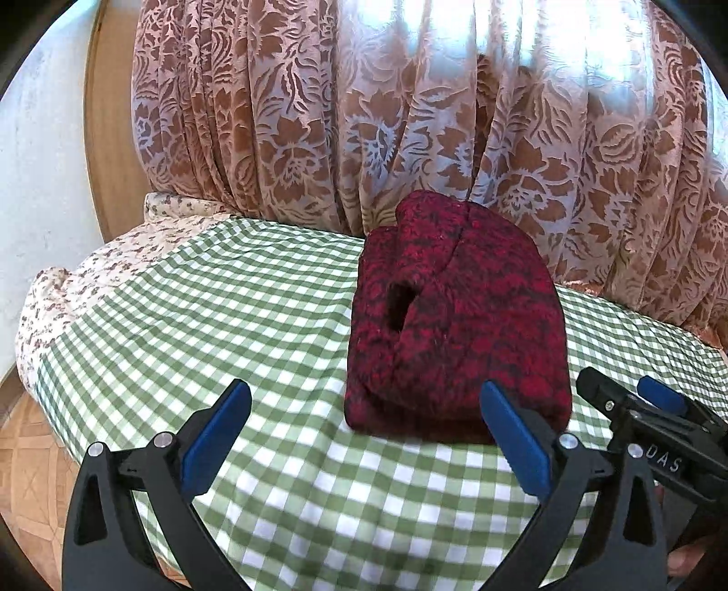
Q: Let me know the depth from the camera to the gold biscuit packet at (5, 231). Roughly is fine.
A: There isn't a gold biscuit packet in this view.
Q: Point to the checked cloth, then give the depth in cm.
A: (228, 318), 35 centimeters
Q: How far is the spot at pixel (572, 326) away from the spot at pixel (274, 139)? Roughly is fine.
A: approximately 62 centimeters
